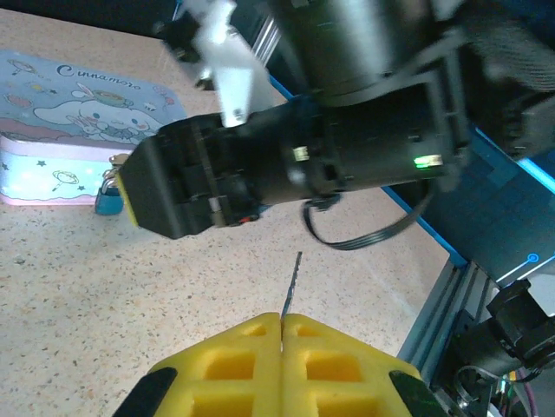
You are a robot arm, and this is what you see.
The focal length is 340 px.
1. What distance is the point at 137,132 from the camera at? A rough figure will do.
About 0.32 meters from the camera.
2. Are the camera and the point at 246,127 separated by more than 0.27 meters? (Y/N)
N
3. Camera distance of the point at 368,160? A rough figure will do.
Somewhere near 0.15 meters.
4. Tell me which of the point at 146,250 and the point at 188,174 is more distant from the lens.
The point at 146,250, it's more distant.
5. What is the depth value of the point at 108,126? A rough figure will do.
About 0.31 meters.
